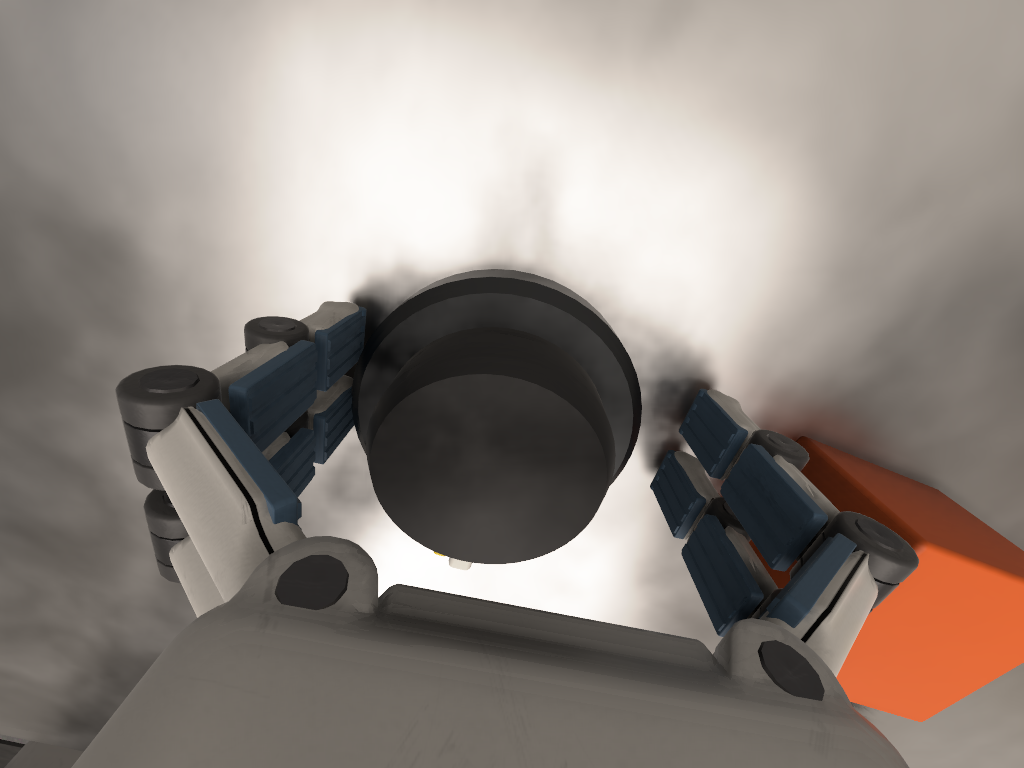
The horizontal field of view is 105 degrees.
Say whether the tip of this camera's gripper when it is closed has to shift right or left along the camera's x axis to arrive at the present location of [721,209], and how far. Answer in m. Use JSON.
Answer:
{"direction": "right", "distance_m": 0.061}

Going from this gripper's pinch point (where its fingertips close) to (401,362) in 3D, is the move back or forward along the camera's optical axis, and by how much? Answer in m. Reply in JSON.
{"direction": "back", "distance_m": 0.020}

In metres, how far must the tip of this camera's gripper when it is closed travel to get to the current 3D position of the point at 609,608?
0.132

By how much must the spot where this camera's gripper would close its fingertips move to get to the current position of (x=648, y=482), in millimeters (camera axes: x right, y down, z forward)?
(55, 34, 20)

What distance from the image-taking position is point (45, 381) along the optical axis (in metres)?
0.157

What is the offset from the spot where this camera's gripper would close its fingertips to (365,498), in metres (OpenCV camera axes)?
(-0.070, 0.044, 0.029)

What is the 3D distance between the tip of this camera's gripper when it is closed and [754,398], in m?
0.089

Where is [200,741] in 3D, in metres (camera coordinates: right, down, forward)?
(-0.025, 0.029, 0.032)

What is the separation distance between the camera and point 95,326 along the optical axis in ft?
0.479

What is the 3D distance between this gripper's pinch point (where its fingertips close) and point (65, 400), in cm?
18.6

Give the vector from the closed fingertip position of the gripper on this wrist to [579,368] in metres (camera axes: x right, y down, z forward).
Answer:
(0.017, -0.013, -0.029)

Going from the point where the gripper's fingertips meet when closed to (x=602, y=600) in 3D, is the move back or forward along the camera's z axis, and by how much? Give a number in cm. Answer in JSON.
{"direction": "forward", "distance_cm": 5.4}

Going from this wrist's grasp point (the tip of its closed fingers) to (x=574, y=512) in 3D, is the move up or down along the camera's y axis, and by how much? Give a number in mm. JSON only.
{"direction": "down", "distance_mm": 30}

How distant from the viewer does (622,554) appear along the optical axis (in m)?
0.188

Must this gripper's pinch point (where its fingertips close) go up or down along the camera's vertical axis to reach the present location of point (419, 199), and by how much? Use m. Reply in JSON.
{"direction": "up", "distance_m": 0.066}

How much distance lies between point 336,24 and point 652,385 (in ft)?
0.480

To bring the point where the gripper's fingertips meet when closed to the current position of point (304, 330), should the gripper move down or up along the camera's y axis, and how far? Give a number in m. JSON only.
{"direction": "up", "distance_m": 0.022}

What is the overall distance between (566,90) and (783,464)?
4.66 inches

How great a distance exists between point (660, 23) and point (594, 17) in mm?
17

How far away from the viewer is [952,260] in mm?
127
